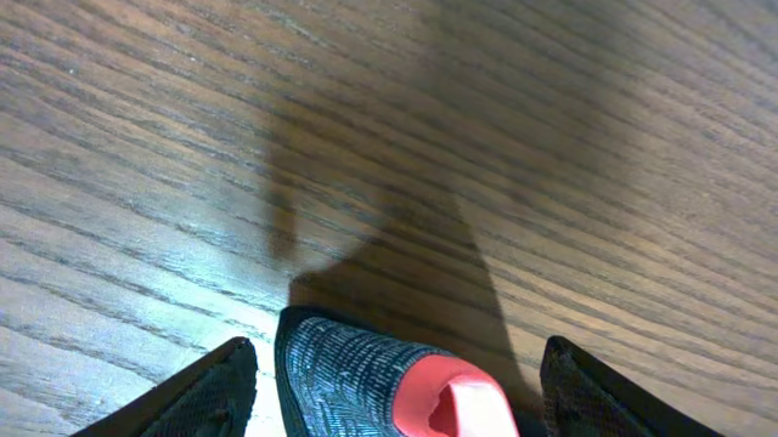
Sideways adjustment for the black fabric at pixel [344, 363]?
left 11 mm
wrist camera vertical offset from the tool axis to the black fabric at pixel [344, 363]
down 3 mm
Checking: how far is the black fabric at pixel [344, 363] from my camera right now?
about 98 mm
